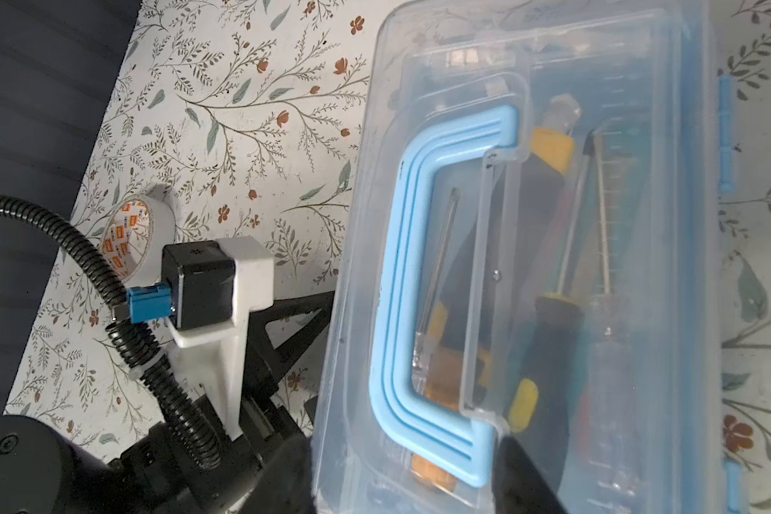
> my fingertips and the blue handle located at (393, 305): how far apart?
8.7 centimetres
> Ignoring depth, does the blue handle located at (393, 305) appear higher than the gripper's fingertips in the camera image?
yes
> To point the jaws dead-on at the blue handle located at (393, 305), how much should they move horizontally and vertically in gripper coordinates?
left 0.2 centimetres, then down 2.5 centimetres
